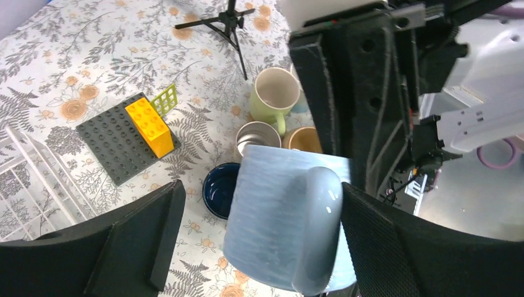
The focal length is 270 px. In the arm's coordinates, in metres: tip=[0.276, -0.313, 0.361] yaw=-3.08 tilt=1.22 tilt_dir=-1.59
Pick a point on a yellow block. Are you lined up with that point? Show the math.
Yellow block: pixel (153, 129)
Spot straight below the gripper: (251, 192)
Offset right in the image ≈ -0.108 m
Offset up in the image ≈ 0.125 m
Image right, in the arm's axes = (cos(yaw), sin(yaw)) = (cos(-3.08), sin(-3.08)) = (-0.998, -0.062)
Image up, in the arm's axes = (-sin(yaw), cos(yaw)) = (0.062, -0.998)
Move = offset right × image right + offset up × image up = -0.108 × (-0.998, -0.062) + 0.125 × (0.062, -0.998) = (0.116, -0.118) m
Target = tip + move = (0.276, -0.313) + (0.116, -0.118) = (0.392, -0.431) m
Length of the move = √(0.116² + (-0.118)²) = 0.165 m
Lined up (within 0.02 m)? 0.165 ≥ 0.02, so no
